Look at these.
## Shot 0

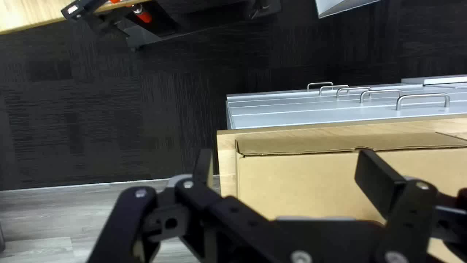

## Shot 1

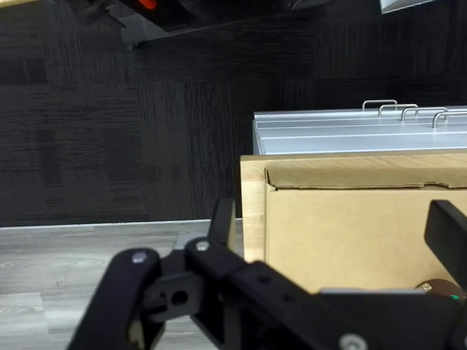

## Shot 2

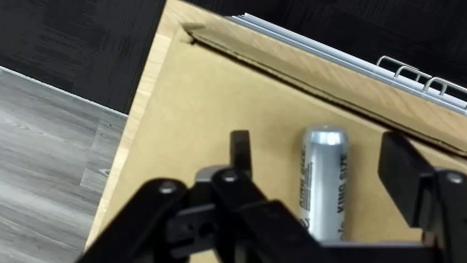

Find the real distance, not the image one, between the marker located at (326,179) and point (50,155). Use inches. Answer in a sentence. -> From the marker located at (326,179) to point (50,155) it is 47.3 in.
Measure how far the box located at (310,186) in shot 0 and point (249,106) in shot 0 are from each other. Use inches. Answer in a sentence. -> distance from the box located at (310,186) in shot 0 to point (249,106) in shot 0 is roughly 17.7 in
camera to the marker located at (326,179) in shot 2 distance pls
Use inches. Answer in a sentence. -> As far as I can tell, the marker located at (326,179) in shot 2 is 6.8 in from the camera.
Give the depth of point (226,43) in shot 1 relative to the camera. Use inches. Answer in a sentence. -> The scene depth at point (226,43) in shot 1 is 46.8 in.
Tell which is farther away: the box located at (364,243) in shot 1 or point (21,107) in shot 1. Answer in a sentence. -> Of the box located at (364,243) in shot 1 and point (21,107) in shot 1, the one farther from the camera is point (21,107) in shot 1.
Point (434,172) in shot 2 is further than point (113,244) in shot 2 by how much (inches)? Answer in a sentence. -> The front-to-back separation from point (113,244) in shot 2 back to point (434,172) in shot 2 is 1.3 in.
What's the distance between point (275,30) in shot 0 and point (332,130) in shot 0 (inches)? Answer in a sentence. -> As the crow flies, point (275,30) in shot 0 to point (332,130) in shot 0 is 35.9 in.
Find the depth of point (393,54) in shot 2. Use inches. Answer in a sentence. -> Point (393,54) in shot 2 lies at roughly 42.8 in from the camera.
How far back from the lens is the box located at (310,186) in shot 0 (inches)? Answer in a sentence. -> The estimated depth of the box located at (310,186) in shot 0 from the camera is 13.4 in.
